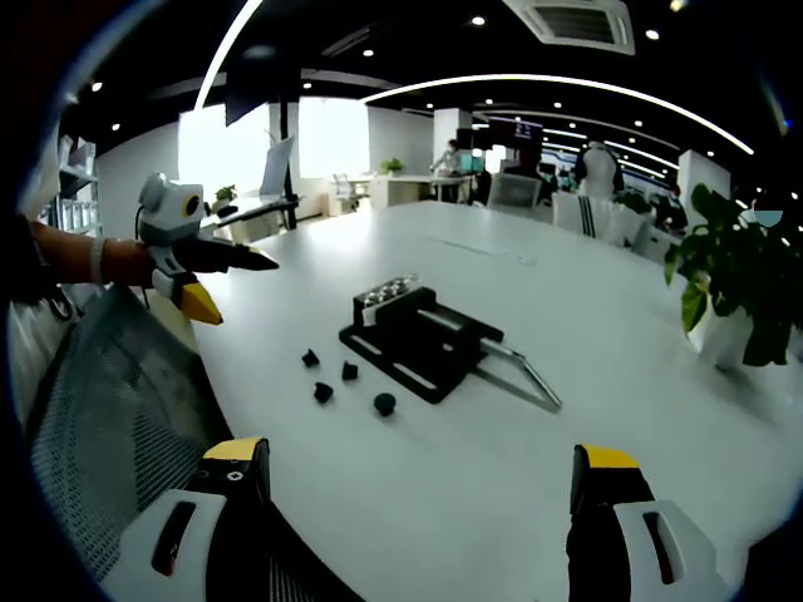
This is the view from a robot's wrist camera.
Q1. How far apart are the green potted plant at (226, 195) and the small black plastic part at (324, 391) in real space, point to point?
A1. about 3548 mm

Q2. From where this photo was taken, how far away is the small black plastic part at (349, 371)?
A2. about 252 mm

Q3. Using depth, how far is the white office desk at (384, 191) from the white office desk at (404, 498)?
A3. about 4239 mm

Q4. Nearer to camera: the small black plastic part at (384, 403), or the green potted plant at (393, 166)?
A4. the small black plastic part

